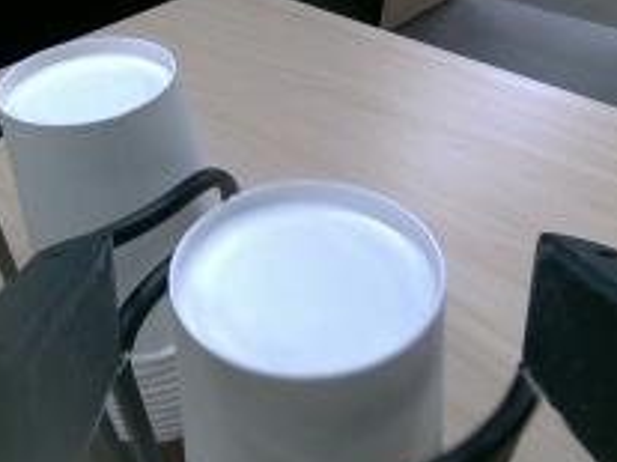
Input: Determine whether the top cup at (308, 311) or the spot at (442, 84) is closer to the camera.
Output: the top cup at (308, 311)
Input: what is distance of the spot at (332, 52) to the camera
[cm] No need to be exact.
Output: approx. 54 cm
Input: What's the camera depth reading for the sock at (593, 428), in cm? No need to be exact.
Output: I don't see any sock in this image.
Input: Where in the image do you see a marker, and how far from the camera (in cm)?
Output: I can't answer that: there isn't a marker in the photo.
